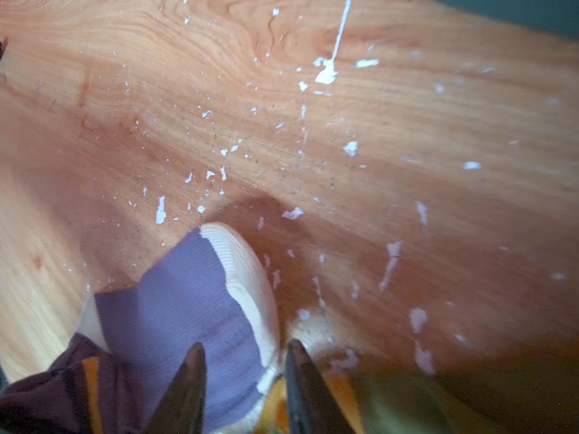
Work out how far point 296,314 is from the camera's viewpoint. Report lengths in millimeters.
145 mm

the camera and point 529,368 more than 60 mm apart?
yep

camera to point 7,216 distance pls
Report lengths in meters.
0.267 m

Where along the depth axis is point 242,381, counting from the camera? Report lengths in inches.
5.4 in

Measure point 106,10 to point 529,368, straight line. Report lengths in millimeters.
384 mm

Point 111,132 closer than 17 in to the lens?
yep

